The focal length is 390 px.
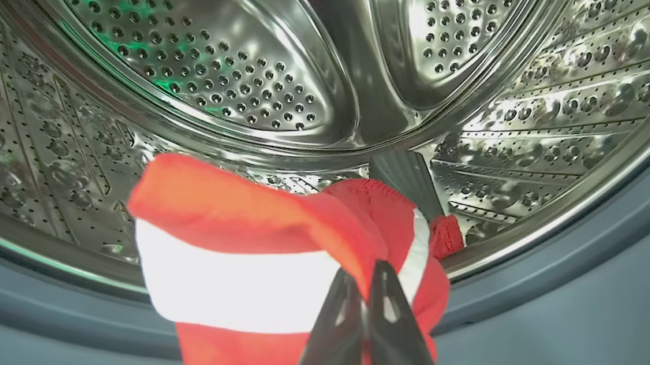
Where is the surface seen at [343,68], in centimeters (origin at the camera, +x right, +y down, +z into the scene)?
(1.9, -11.4, 39.4)

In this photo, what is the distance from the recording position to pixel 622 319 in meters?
0.116

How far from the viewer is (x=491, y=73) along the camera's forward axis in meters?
0.371

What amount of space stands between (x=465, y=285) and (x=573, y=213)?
0.056 m

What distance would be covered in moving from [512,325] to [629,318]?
1.64 inches

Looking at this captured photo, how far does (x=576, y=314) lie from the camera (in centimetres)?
13.0

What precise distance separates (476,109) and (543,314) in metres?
0.286

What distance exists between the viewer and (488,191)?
1.029 ft

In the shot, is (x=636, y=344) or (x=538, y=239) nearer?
(x=636, y=344)

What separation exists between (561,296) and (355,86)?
0.308 metres

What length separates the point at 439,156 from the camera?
0.389 m

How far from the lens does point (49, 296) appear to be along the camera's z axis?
0.157 metres

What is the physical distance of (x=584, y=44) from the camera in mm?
300

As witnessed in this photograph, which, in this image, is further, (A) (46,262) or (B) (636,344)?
(A) (46,262)

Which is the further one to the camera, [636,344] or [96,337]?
[96,337]

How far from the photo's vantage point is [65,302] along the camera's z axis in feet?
0.523

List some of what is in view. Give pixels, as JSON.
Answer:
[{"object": "bright red white-striped garment", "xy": [244, 246]}]

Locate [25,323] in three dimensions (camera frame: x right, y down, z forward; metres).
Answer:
(-0.107, 0.051, 0.145)
